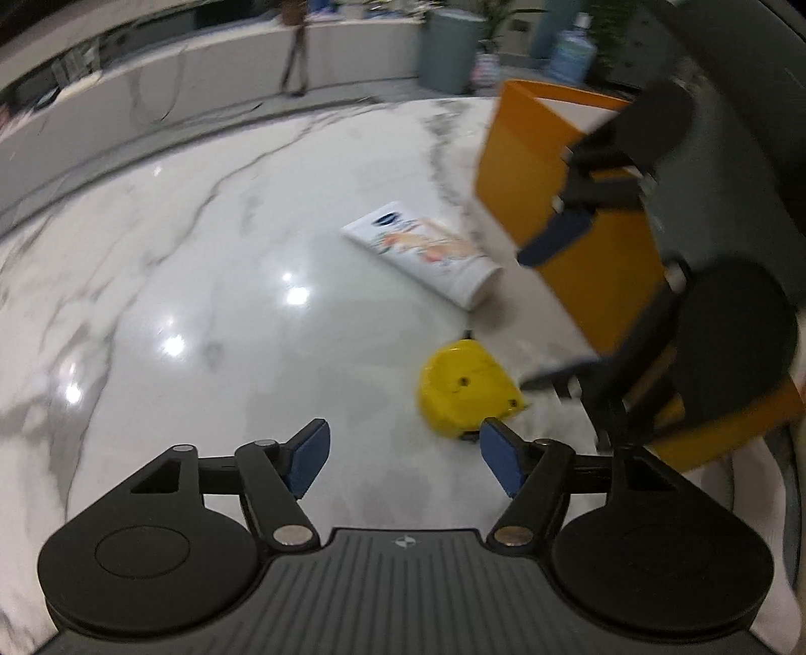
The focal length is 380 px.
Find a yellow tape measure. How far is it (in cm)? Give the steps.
Position in the image: (466, 388)
Opposite edges: (423, 418), (501, 366)
Size in the image = √((501 − 423)² + (418 − 366)²) = 94 px
Real size ≈ 5.0 cm
Distance = focal length × real size ÷ size in the image = 380 × 5.0 ÷ 94 = 20.2 cm
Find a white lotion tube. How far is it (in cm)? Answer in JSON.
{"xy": [428, 252], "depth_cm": 24.0}
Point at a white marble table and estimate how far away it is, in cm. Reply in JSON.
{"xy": [227, 282], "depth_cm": 23.6}
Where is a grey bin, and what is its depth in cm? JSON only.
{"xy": [448, 48], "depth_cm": 124.1}
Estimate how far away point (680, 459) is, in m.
0.183
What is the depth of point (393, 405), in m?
0.206
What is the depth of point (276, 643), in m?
0.035
